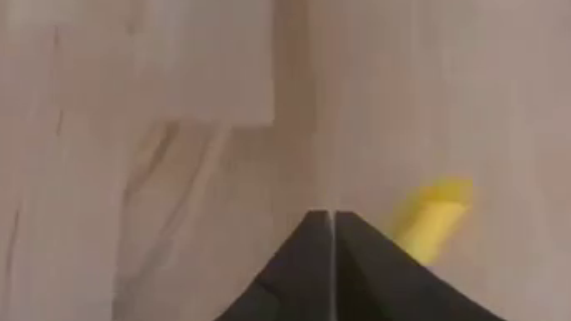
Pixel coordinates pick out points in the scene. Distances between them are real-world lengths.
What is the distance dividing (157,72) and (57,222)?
5.8 cm

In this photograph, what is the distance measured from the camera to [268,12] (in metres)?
0.196

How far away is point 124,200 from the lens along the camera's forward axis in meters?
0.161

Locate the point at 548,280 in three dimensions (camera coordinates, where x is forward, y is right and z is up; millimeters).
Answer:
(173, 84, -38)

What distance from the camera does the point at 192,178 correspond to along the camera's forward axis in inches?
6.57

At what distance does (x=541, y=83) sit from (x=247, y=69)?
4.43 inches

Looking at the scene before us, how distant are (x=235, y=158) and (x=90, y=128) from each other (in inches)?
1.82

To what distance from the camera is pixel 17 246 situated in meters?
0.151

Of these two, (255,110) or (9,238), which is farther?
(255,110)

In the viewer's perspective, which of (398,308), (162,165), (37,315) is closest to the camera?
(398,308)

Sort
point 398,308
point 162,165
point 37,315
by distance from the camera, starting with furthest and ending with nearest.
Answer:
point 162,165, point 37,315, point 398,308

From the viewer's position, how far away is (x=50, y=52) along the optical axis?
0.577 ft

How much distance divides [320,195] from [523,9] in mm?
122

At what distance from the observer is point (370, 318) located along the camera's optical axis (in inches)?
2.96

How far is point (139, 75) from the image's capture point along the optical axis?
0.178 m

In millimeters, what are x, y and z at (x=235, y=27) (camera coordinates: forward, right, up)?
(191, -18, 48)

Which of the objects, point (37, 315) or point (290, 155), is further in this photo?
point (290, 155)

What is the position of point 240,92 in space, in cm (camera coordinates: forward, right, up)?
(18.2, -1.5, 2.3)

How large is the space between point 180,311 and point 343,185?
6.3cm

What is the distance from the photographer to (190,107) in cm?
17.6

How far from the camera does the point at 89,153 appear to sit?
16.5cm

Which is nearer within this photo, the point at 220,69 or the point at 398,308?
the point at 398,308

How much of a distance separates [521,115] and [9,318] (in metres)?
0.179
